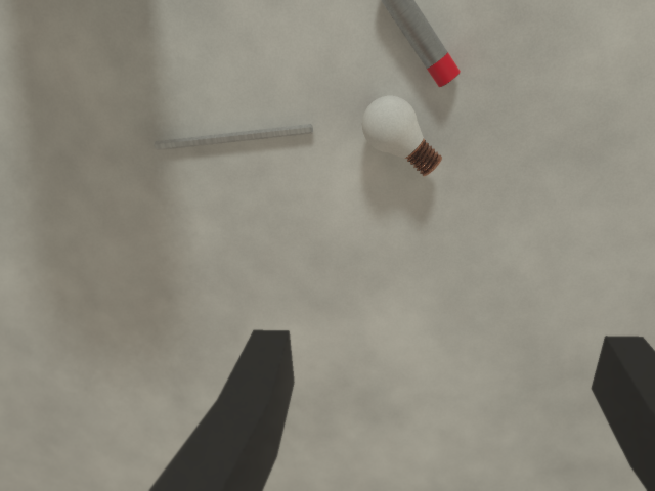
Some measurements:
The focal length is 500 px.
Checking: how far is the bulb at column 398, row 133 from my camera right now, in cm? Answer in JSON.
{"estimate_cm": 20.1}
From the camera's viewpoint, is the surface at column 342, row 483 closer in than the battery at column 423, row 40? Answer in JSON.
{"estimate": false}
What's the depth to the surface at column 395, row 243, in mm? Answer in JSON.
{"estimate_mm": 248}
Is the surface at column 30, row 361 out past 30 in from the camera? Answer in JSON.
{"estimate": false}
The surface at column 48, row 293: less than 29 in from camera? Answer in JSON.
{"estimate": true}
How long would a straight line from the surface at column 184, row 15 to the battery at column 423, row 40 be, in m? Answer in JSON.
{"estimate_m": 0.101}
